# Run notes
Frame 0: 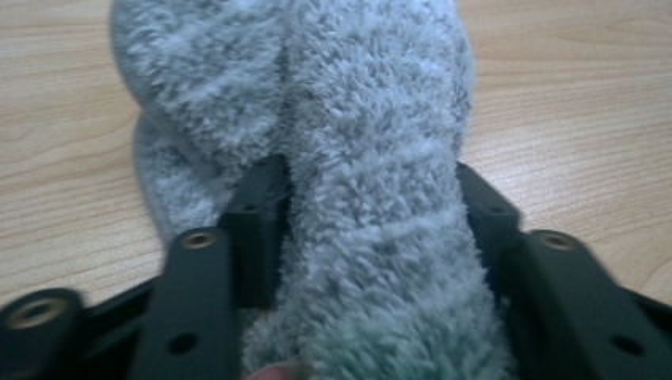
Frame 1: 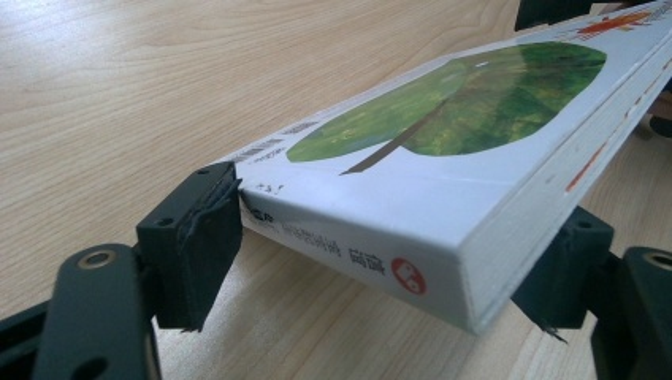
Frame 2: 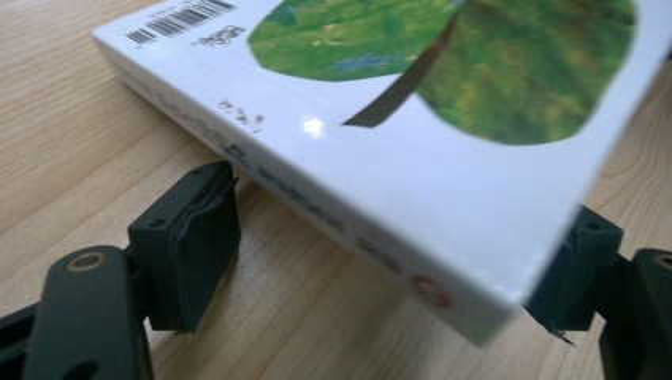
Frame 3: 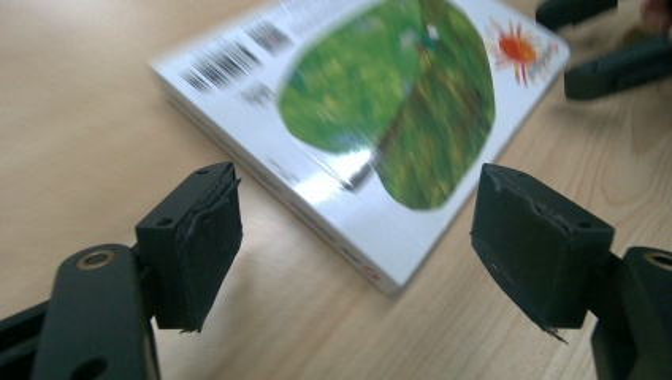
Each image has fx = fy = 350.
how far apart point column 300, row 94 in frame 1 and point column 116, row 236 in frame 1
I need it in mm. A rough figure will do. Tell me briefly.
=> About 117 mm.
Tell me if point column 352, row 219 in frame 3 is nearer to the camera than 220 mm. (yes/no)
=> Yes
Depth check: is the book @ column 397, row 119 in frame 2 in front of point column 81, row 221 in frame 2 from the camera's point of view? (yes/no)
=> Yes
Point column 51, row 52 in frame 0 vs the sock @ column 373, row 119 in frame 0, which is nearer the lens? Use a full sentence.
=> The sock @ column 373, row 119 in frame 0 is nearer the lens.
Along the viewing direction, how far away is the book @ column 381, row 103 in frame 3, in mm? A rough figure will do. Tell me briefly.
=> 152 mm from the camera.
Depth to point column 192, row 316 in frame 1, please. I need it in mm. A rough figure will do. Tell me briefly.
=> The depth is 75 mm.
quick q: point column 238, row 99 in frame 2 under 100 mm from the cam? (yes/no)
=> Yes
